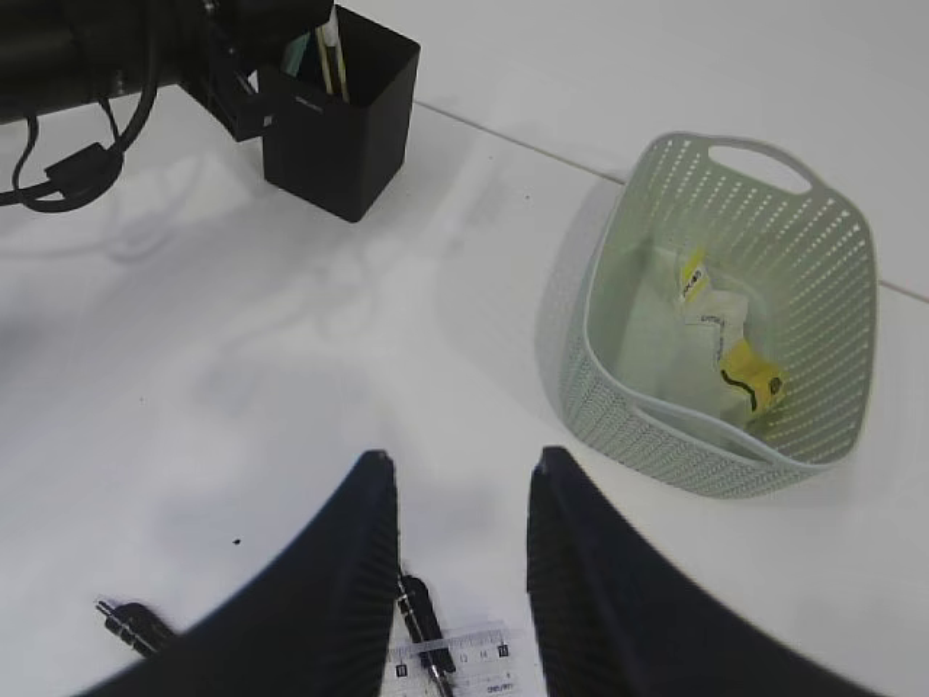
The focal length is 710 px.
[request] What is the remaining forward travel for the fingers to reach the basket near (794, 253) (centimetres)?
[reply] I'd say 35.1 centimetres.
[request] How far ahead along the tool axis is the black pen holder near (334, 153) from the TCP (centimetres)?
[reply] About 34.9 centimetres.
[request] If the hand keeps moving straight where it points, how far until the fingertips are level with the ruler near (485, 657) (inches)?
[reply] Still 5.9 inches.
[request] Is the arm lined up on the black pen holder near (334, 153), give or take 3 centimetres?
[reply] Nope.
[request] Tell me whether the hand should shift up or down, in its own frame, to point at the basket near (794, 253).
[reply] Move the gripper down.
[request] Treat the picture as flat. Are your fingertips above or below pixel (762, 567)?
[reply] The fingertips appear above pixel (762, 567) in the picture.
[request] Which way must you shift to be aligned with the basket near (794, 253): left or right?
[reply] Right.
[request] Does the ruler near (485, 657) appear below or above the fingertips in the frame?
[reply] In the frame, the ruler near (485, 657) is below the fingertips.
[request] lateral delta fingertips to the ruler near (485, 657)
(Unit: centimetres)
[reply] About 1.4 centimetres to the right.
